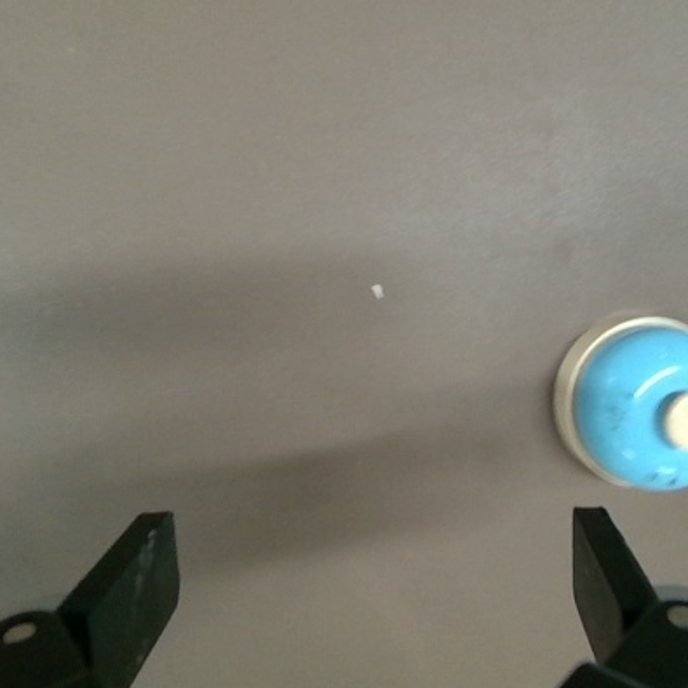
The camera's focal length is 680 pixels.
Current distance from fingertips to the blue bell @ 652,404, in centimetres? 11.1
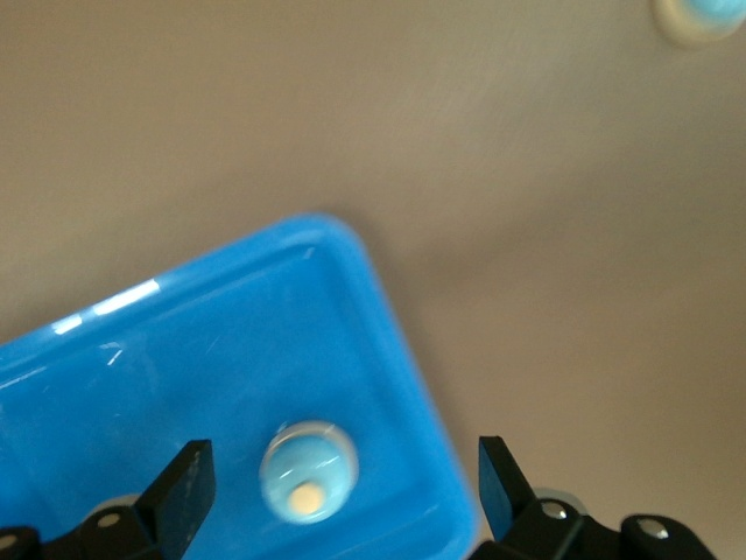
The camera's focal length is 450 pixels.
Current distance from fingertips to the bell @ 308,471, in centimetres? 14.5
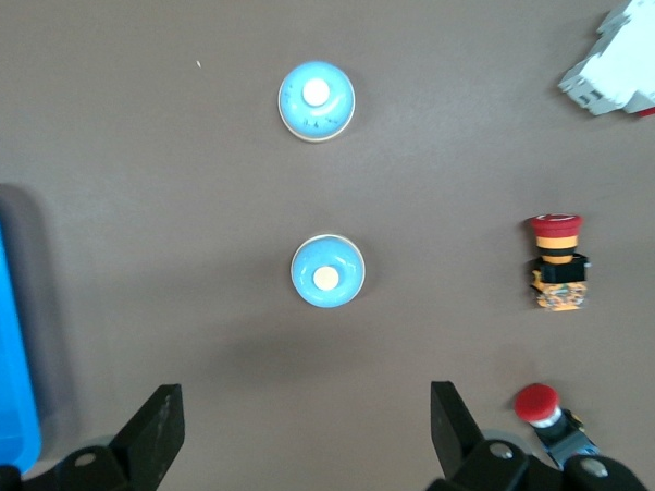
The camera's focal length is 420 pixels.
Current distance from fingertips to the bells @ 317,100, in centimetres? 22.4
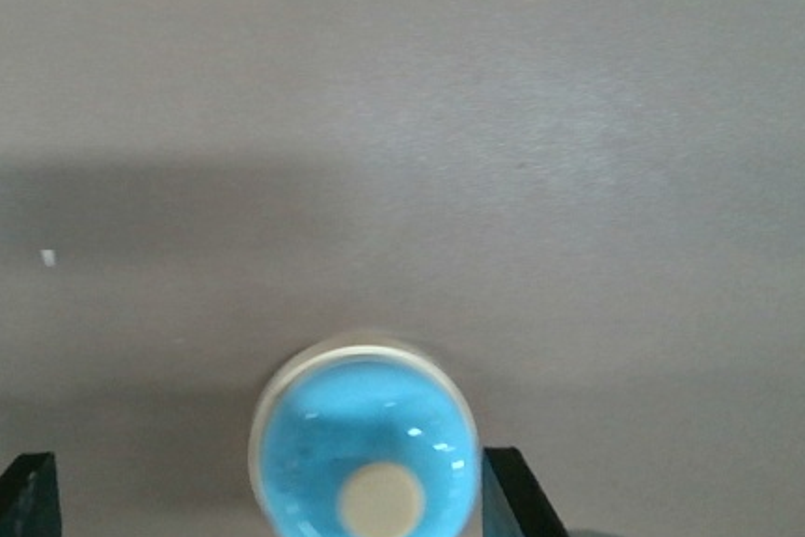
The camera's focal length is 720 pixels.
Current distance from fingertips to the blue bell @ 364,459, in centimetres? 2.7
